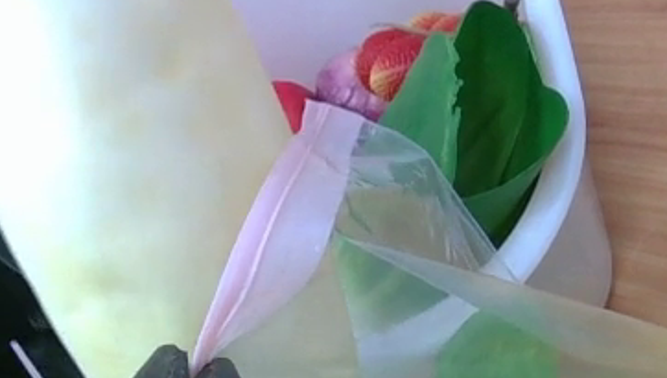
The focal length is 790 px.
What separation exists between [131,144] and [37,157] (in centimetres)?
1.9

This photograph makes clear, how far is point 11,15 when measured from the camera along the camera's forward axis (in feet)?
0.472

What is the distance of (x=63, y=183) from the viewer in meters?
0.151

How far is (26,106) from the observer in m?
0.148

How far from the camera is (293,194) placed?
169 millimetres

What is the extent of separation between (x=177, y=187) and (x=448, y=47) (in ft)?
0.547

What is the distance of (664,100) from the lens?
17.86 inches

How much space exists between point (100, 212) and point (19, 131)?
0.022m

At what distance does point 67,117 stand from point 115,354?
5.1 centimetres

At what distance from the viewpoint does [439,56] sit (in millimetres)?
303

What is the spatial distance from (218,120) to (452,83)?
145 mm

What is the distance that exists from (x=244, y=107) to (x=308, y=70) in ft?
1.209

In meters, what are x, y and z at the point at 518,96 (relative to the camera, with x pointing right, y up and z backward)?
(0.064, 0.032, -0.298)

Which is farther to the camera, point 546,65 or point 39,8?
point 546,65

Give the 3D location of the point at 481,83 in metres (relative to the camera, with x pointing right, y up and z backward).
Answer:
(0.052, 0.037, -0.298)

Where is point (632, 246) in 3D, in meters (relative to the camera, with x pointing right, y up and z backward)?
(0.149, -0.030, -0.423)

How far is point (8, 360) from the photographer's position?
0.236 meters

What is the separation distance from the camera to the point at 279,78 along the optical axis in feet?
1.771

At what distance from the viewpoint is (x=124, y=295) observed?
15.9cm
